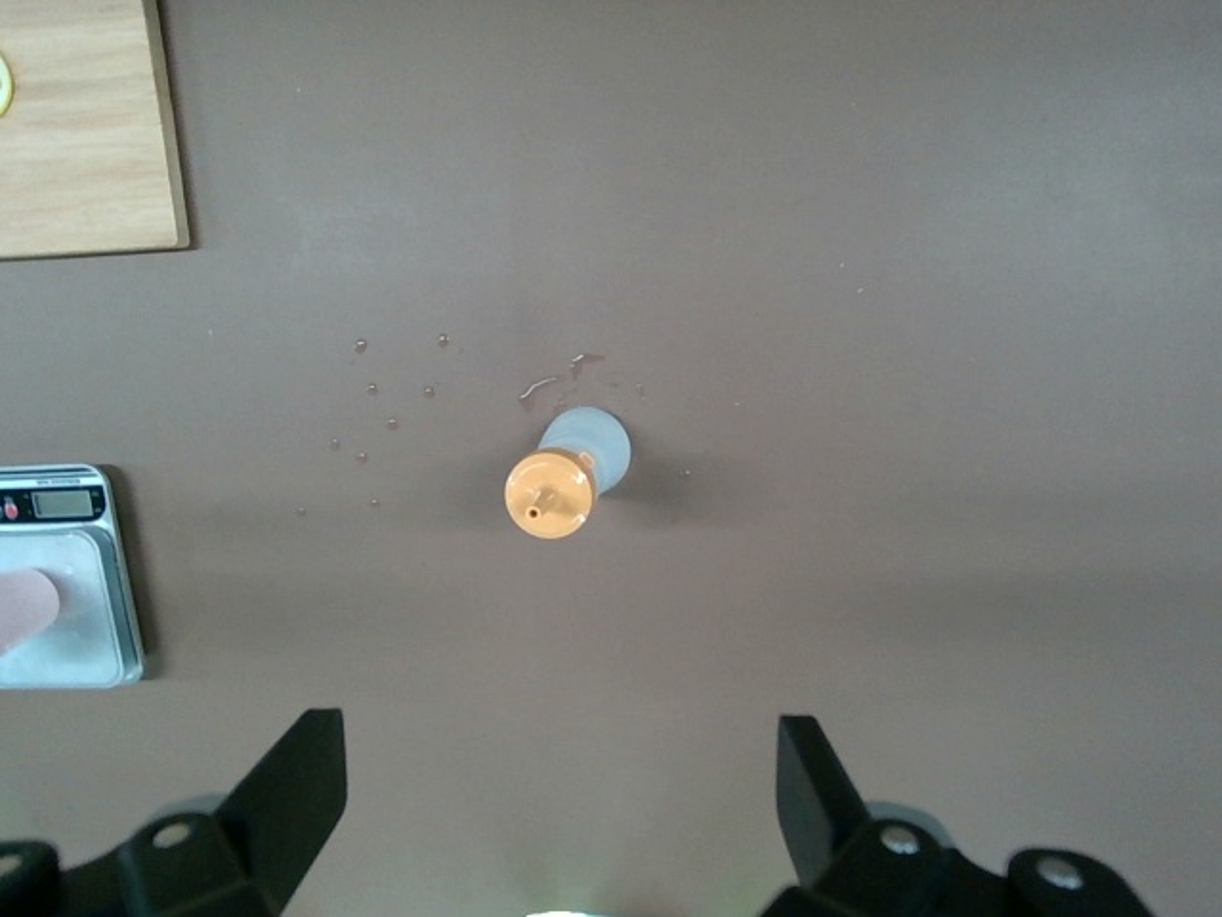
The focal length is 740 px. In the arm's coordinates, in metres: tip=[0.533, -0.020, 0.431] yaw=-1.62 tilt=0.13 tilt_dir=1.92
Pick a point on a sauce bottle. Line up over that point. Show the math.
Sauce bottle: at (554, 482)
Where the gripper would land: (662, 446)
Gap right in the image ≈ -0.056 m
Gap up in the image ≈ 0.001 m
Image right, in the arm's axes = (cos(yaw), sin(yaw)) = (cos(-1.62), sin(-1.62)) = (-0.049, -0.999)
Image up, in the arm's axes = (-sin(yaw), cos(yaw)) = (0.999, -0.049)
Move = gap right * image right + gap up * image up = -0.056 * (-0.049, -0.999) + 0.001 * (0.999, -0.049) = (0.004, 0.056) m
New position = tip + move = (0.533, -0.020) + (0.004, 0.056) = (0.537, 0.036) m
Distance to move = sqrt(0.004^2 + 0.056^2) = 0.056 m
Lined up to begin with (within 0.02 m)? 0.056 >= 0.02, so no
